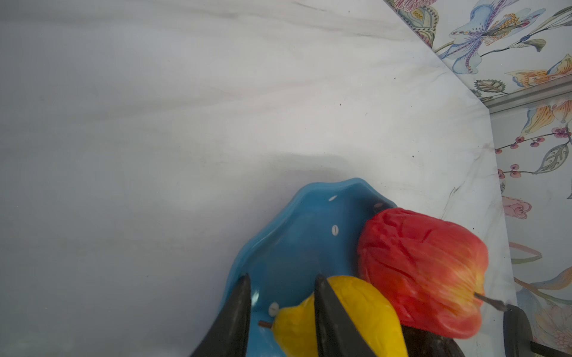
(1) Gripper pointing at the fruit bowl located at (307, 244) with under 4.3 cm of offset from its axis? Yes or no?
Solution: Yes.
